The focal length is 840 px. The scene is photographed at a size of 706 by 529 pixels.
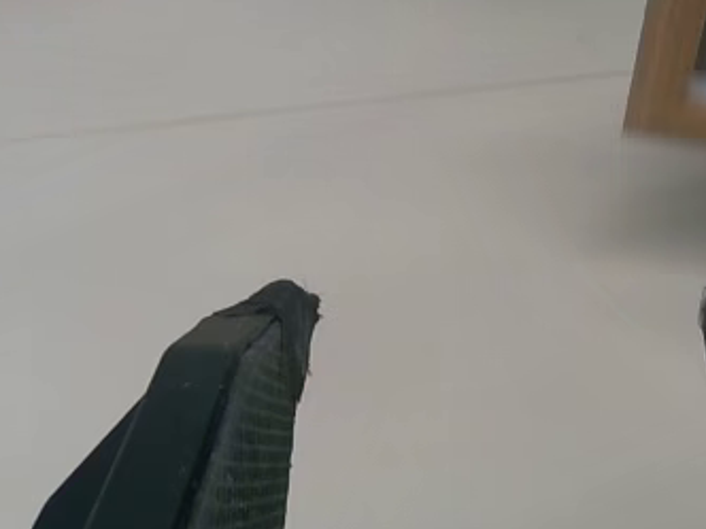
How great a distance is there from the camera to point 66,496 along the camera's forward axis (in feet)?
0.226

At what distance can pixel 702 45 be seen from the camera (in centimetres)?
21.2

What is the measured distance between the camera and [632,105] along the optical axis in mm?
224

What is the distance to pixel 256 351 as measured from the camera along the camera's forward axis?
82 mm

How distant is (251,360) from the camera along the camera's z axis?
81mm

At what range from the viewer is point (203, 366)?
7.8cm

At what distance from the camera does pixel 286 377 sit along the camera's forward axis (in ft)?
0.310
